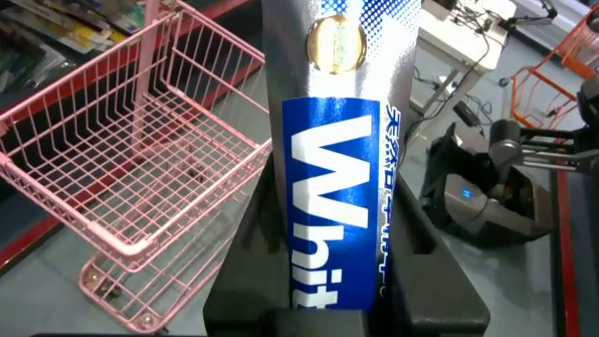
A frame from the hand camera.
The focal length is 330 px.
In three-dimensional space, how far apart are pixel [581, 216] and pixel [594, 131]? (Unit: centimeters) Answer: Approx. 90 centimetres
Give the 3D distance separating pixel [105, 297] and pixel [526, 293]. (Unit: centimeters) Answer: Approx. 172 centimetres
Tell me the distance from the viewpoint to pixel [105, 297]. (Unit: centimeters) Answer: Approx. 94 centimetres
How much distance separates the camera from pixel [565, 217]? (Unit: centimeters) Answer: Approx. 184 centimetres
